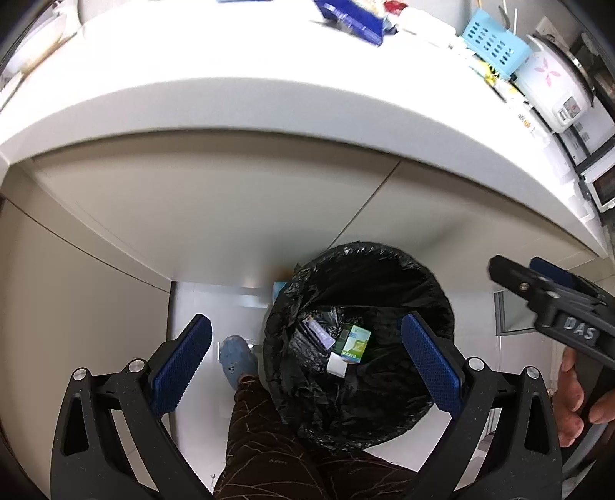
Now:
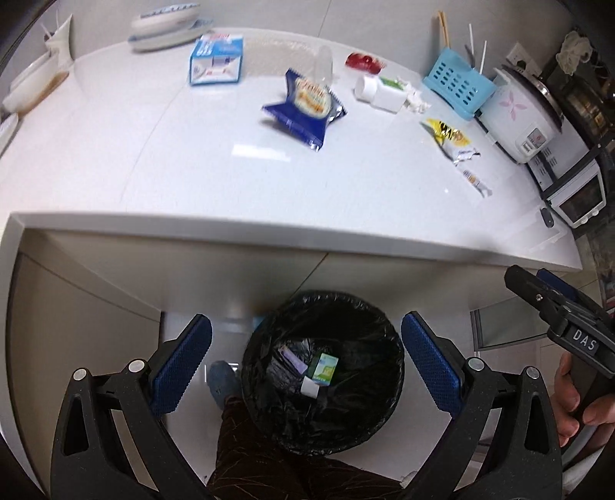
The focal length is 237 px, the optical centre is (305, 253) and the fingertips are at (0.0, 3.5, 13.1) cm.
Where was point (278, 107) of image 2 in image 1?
[331, 1]
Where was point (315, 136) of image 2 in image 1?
[374, 33]
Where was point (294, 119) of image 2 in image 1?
[349, 13]
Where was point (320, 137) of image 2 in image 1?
[379, 35]
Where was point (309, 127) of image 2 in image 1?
[367, 23]
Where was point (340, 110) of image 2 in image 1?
[391, 26]
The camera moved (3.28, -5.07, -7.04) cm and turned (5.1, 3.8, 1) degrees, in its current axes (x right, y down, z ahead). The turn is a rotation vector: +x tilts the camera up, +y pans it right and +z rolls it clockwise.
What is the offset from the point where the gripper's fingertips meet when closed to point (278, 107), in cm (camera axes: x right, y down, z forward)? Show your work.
Match in image 1: (331, 1)
Lens distortion: too large to triangulate
Depth by eye ~ 18.9 cm
Right of the camera ~ -2.5 cm
Down from the camera ~ -13.6 cm
From the fingertips = (right, down, depth) - fingertips = (-2.5, -13.6, 18.9) - (0.0, 3.5, 13.1) = (-2.5, -17.1, 5.8) cm
Is that point where the fingertips would close? no
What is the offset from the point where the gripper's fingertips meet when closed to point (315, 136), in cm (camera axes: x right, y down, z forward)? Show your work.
Match in image 1: (374, 33)
Lens distortion: too large to triangulate
Depth by eye ~ 20.7 cm
Right of the camera ~ 0.9 cm
Down from the camera ~ -11.1 cm
From the fingertips = (right, down, depth) - fingertips = (0.9, -11.1, 20.7) - (0.0, 3.5, 13.1) = (0.9, -14.6, 7.6) cm
Is that point where the fingertips would close? no
